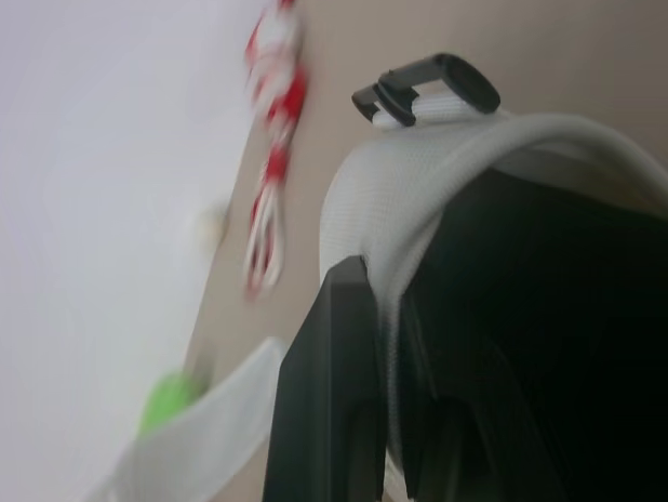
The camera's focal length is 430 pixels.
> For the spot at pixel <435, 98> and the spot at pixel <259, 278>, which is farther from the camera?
The spot at pixel <259, 278>
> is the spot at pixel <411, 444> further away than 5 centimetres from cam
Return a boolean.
True
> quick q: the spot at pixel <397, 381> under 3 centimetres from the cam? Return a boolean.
False
